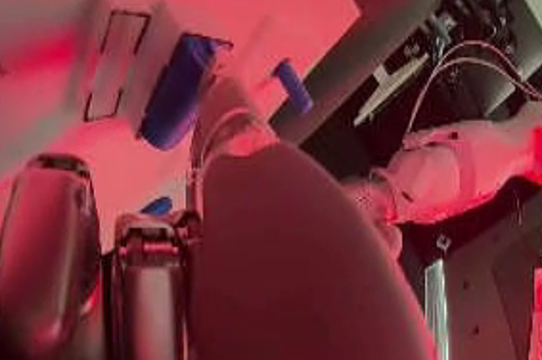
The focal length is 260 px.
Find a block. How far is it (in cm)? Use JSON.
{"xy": [180, 87], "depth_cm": 12.6}
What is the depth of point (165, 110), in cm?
13.6
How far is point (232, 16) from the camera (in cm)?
14.8
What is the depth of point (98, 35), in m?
0.095
